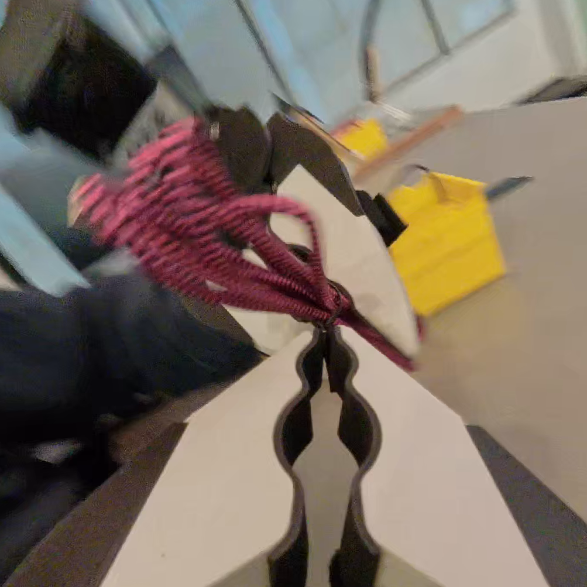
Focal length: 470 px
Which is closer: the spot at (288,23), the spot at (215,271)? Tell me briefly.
That would be the spot at (215,271).
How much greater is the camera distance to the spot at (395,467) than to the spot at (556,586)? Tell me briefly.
Around 2.3 cm deeper.
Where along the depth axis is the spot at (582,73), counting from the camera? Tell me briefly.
The spot at (582,73) sits about 465.2 cm away.
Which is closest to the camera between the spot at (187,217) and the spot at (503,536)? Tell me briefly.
The spot at (503,536) is in front.
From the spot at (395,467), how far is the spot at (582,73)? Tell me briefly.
About 565.1 cm apart.
